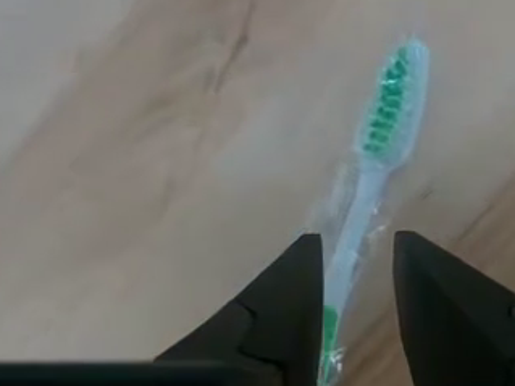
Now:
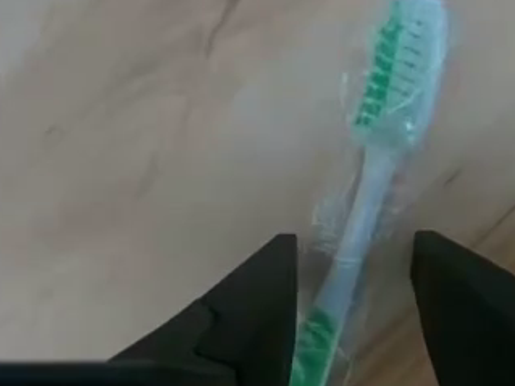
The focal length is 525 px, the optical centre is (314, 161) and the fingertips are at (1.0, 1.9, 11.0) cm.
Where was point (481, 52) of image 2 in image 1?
[459, 86]
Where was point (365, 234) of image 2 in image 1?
[356, 241]
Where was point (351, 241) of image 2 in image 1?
[345, 248]
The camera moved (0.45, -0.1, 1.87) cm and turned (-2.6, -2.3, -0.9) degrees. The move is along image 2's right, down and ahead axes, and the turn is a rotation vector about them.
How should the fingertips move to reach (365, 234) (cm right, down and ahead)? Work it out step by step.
Match in image 1: (356, 241)
Lens distortion: small
With the camera's turn undone = (356, 241) rotated by (2.6, 2.3, 0.9) degrees = (376, 218)
Parallax in y = 218 - 234 = -16 px
Pixels from centre = 218 - 161 = 57 px
Depth = (focal length * move down - pixels from centre * move ahead) / parallax = (525 * (-0.1) - 57 * 1.87) / (-16) = (-52.5 - 106.59) / (-16) = -159.09 / (-16) = 9.9 cm
Right of the camera = (x - centre x) * depth / focal length = (365 - 314) * 9.9 / 525 = 1.0 cm
Down from the camera = (y - centre y) * depth / focal length = (234 - 161) * 9.9 / 525 = 1.4 cm
Offset = (right, down, depth) - fingertips = (1.0, 1.4, 9.9) - (1.0, 1.9, 11.0) = (0.0, -0.5, -1.1) cm
Is that point where the fingertips would close? yes
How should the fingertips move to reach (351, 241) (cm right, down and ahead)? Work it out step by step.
Match in image 1: (345, 248)
Lens distortion: small
With the camera's turn undone = (345, 248) rotated by (2.6, 2.3, 0.9) degrees = (365, 225)
Parallax in y = 225 - 241 = -16 px
Pixels from centre = 225 - 161 = 64 px
Depth = (focal length * move down - pixels from centre * move ahead) / parallax = (525 * (-0.1) - 64 * 1.87) / (-16) = (-52.5 - 119.68) / (-16) = -172.18 / (-16) = 10.8 cm
Right of the camera = (x - centre x) * depth / focal length = (351 - 314) * 10.8 / 525 = 0.8 cm
Down from the camera = (y - centre y) * depth / focal length = (241 - 161) * 10.8 / 525 = 1.6 cm
Offset = (right, down, depth) - fingertips = (0.8, 1.6, 10.8) - (1.0, 1.9, 11.0) = (-0.2, -0.3, -0.2) cm
Is that point where the fingertips would close? yes
